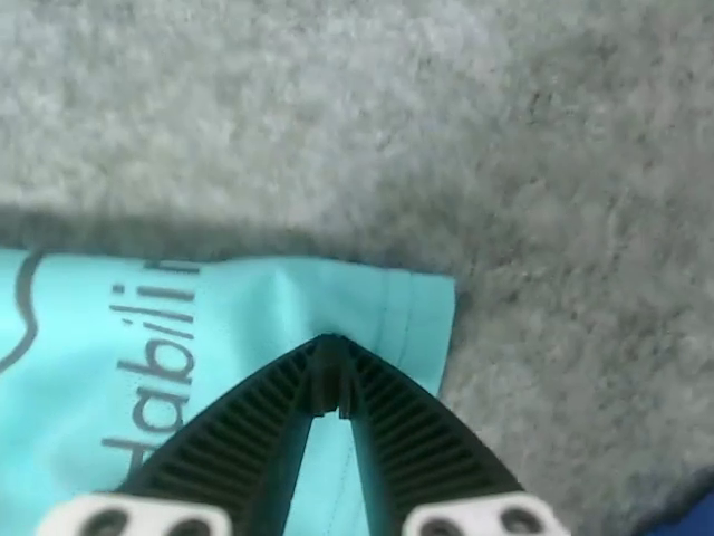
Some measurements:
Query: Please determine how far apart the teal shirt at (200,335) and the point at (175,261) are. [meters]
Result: 0.019 meters
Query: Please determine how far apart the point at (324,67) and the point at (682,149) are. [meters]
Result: 0.088 meters
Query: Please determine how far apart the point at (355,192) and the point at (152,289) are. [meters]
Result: 0.054 meters
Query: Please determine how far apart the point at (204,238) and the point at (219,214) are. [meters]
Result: 0.007 meters
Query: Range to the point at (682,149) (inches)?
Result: 4.8 inches
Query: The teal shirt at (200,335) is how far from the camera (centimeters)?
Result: 12.5 centimeters
